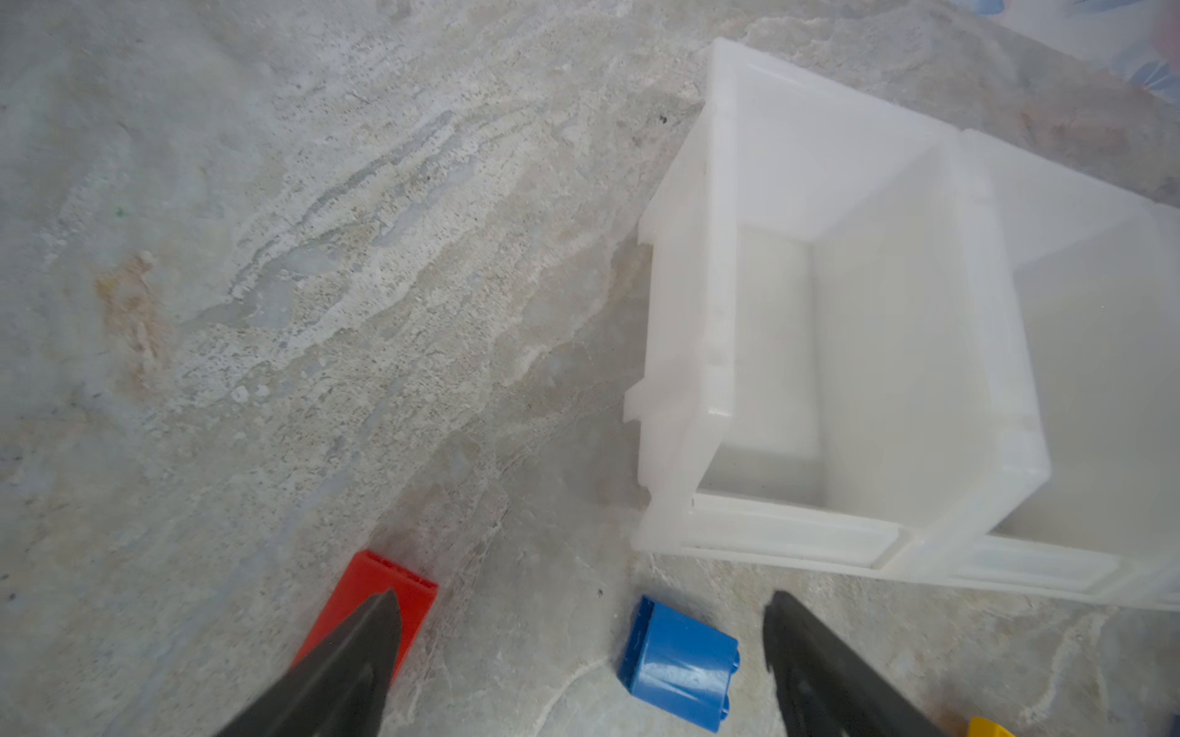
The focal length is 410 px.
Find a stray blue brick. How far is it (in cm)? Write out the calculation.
Position in the image: (682, 661)
Edge pixels: (628, 640), (728, 687)
Span in pixels = √((728 − 628)² + (687 − 640)²) = 110 px
True span ≈ 4.1 cm
Depth = focal length × true span ÷ span in pixels = 410 × 4.1 ÷ 110 = 15.3 cm
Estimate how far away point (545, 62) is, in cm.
23.8
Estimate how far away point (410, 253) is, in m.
0.190
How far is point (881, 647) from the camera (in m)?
0.193
